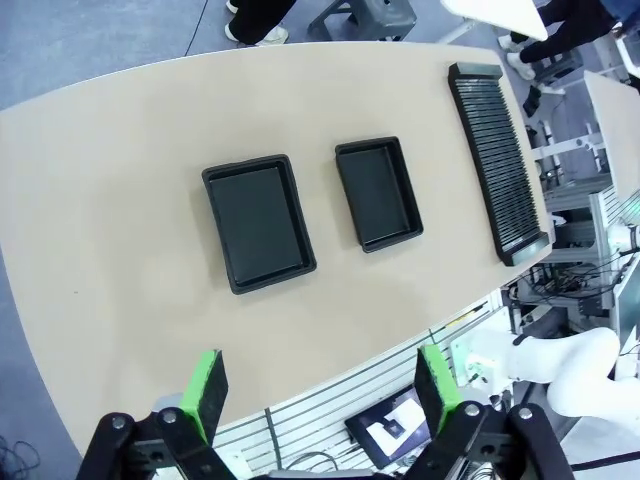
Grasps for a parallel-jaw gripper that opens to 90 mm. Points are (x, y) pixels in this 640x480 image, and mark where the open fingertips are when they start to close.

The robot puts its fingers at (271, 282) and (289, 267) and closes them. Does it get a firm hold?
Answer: No

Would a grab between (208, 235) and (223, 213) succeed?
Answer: No

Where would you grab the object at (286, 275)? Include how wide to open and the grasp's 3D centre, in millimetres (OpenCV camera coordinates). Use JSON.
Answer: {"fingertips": [[203, 228], [228, 219]], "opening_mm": 41, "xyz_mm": [-157, -30, 524]}

